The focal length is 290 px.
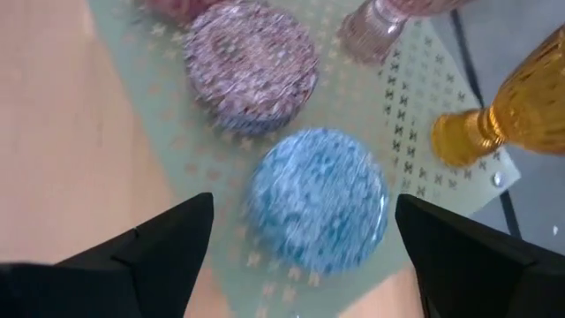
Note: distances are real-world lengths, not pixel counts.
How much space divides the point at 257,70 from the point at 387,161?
103 mm

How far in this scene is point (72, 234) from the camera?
13.4 cm

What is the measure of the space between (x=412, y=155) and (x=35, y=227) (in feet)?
0.68

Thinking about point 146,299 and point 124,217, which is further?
point 124,217

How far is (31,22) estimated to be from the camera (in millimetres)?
149

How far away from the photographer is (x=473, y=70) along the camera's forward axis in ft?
0.70

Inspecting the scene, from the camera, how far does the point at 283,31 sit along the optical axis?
12.6 centimetres

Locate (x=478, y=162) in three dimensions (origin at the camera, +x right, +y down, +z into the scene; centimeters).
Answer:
(13.6, 0.4, 19.7)

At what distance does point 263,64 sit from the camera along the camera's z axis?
0.12 meters

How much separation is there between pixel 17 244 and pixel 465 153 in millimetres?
246

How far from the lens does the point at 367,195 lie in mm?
121

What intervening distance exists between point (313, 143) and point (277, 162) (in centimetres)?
1.8

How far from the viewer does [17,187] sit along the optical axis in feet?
0.44

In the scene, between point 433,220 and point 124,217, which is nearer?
point 433,220

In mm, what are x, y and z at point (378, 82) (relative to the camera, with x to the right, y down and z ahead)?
(64, -50, 190)

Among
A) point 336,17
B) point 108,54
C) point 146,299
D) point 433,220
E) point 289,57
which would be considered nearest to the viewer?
point 146,299

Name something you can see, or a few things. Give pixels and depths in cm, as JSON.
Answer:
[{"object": "blue cup", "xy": [319, 199], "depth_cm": 11.6}]

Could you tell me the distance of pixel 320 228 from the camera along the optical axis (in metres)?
0.11
